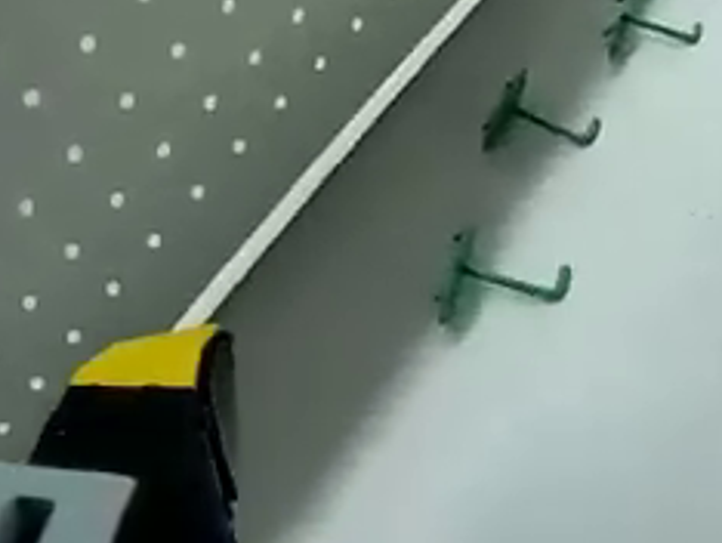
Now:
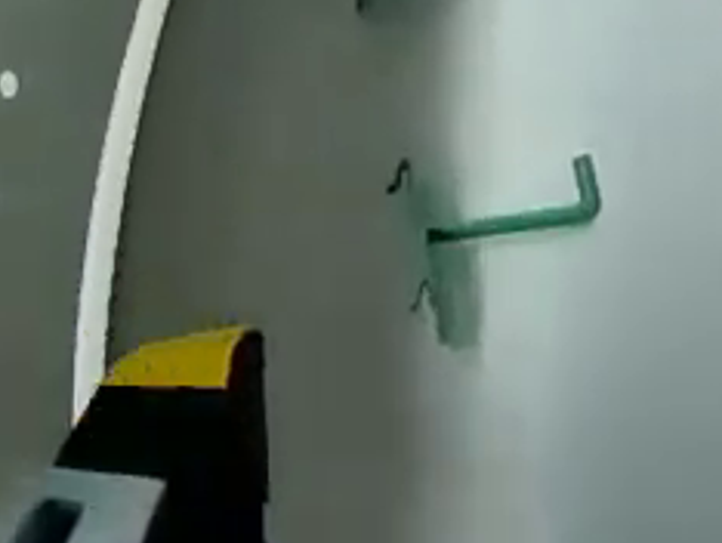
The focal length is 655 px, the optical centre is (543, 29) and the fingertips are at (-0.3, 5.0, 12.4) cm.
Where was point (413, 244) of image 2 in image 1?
[451, 268]
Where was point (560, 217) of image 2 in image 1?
[539, 291]
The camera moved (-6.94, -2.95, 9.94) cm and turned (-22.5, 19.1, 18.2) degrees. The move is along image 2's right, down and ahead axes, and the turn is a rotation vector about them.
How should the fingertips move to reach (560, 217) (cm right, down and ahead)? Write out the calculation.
Same point in image 1: (539, 291)
Lens distortion: significant, but it mostly cancels in the depth
With the camera's turn undone = (539, 291) rotated by (22.5, -19.1, -18.2) degrees = (363, 51)
Disparity in x = 363 − 560 = -197 px
Pixels from centre = 363 − 543 = -180 px
Depth = (focal length × move right − pixels from centre × move ahead) ÷ disparity = (655 × (-6.94) − (-180) × 9.94) ÷ (-197) = (-4545.7 − (-1789.2)) ÷ (-197) = -2756.5 ÷ (-197) = 14.0 cm
Right of the camera = (x − centre x) × depth ÷ focal length = (560 − 543) × 14.0 ÷ 655 = 0.4 cm
Down from the camera = (y − centre y) × depth ÷ focal length = (217 − 29) × 14.0 ÷ 655 = 4.0 cm
Offset = (right, down, depth) − fingertips = (0.4, 4.0, 14.0) − (-0.3, 5.0, 12.4) = (0.7, -1.0, 1.6) cm
Would closing now pinch that exact spot? no
